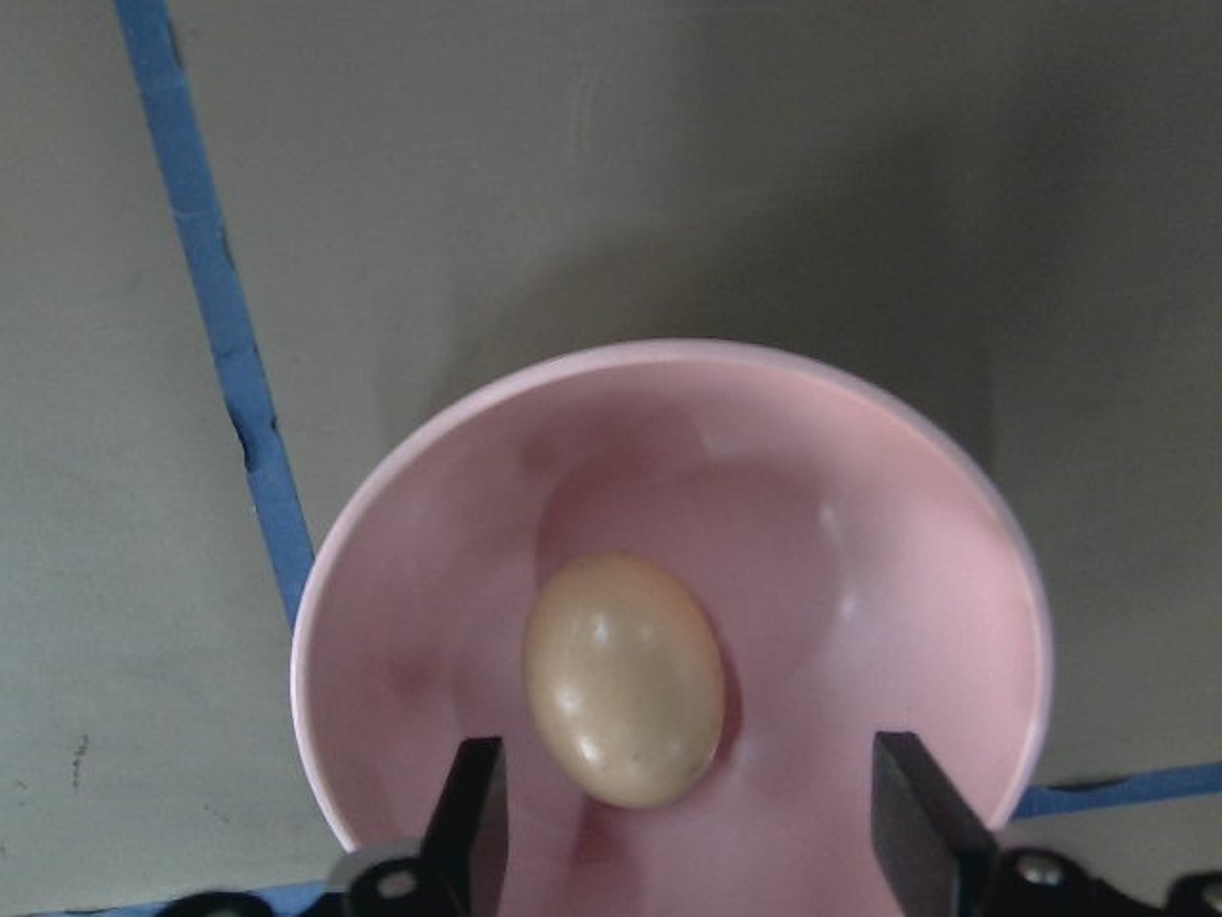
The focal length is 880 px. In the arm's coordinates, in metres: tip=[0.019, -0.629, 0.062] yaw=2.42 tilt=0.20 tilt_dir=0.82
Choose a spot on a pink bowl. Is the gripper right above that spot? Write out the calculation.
Pink bowl: at (860, 568)
Going straight down, the gripper lands at: (676, 707)
Gap right in the image: about 0.040 m
Gap up in the image: about 0.023 m
Image right, in the arm's axes = (cos(yaw), sin(yaw)) = (cos(2.42), sin(2.42)) = (-0.751, 0.661)
Image up, in the arm's axes = (-sin(yaw), cos(yaw)) = (-0.661, -0.751)
Move = gap right * image right + gap up * image up = 0.040 * (-0.751, 0.661) + 0.023 * (-0.661, -0.751) = (-0.045, 0.009) m
New position = tip + move = (0.019, -0.629) + (-0.045, 0.009) = (-0.026, -0.620) m
Distance to move = sqrt((-0.045)^2 + 0.009^2) = 0.046 m
Lined up (within 0.02 m)? 0.046 >= 0.02, so no
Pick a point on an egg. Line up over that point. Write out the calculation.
Egg: at (621, 660)
Going straight down, the gripper lands at: (676, 707)
Gap right in the image: about -0.012 m
Gap up in the image: about 0.009 m
Image right, in the arm's axes = (cos(yaw), sin(yaw)) = (cos(2.42), sin(2.42)) = (-0.751, 0.661)
Image up, in the arm's axes = (-sin(yaw), cos(yaw)) = (-0.661, -0.751)
Move = gap right * image right + gap up * image up = -0.012 * (-0.751, 0.661) + 0.009 * (-0.661, -0.751) = (0.003, -0.015) m
New position = tip + move = (0.019, -0.629) + (0.003, -0.015) = (0.022, -0.644) m
Distance to move = sqrt(0.003^2 + (-0.015)^2) = 0.015 m
Already lined up (within 0.02 m)? 0.015 < 0.02, so yes
